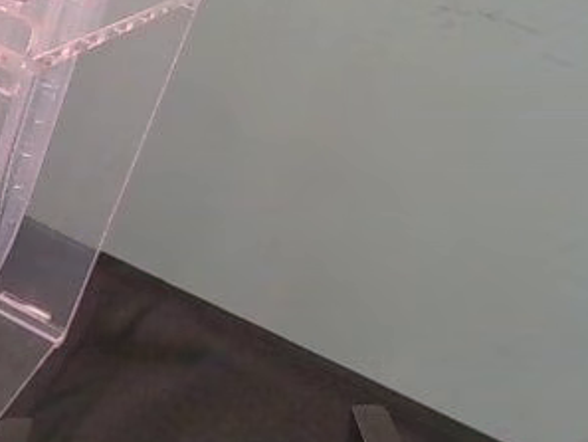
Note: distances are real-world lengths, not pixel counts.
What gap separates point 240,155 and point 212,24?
13.7cm

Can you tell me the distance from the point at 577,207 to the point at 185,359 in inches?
19.52

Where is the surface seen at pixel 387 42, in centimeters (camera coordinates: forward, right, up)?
(72.4, 8.3, 16.3)

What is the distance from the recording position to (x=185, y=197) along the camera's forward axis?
0.83 m

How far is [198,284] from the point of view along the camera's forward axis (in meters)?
0.88

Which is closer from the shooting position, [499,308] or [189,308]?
[189,308]

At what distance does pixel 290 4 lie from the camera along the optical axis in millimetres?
720

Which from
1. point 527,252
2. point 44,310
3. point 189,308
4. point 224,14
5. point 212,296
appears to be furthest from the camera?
point 212,296

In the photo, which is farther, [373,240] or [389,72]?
[373,240]

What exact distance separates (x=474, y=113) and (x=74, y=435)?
1.733 ft

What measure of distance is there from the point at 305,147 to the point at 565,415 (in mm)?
391

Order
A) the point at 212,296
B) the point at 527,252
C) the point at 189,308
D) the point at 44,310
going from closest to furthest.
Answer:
the point at 44,310
the point at 189,308
the point at 527,252
the point at 212,296

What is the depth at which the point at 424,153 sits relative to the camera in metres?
0.77

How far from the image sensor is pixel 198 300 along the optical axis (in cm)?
43.8

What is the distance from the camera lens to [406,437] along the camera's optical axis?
0.42 metres

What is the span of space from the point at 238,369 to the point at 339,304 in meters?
0.47

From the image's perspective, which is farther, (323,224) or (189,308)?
(323,224)

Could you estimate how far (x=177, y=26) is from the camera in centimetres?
28.5

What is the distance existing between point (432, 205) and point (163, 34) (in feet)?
1.77

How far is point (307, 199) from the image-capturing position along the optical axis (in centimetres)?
81.0

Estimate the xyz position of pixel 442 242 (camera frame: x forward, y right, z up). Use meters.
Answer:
(0.808, 0.143, -0.020)

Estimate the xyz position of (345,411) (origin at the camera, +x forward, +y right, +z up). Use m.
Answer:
(0.414, 0.024, -0.096)

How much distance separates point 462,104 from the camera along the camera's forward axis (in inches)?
29.11
